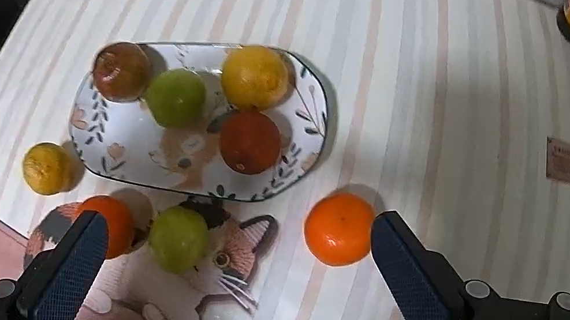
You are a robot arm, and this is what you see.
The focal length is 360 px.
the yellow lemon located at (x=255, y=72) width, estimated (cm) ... 6.4
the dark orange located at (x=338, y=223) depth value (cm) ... 26.8
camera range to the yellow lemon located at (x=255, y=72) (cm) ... 31.2
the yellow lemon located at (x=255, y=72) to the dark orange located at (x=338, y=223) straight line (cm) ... 14.7
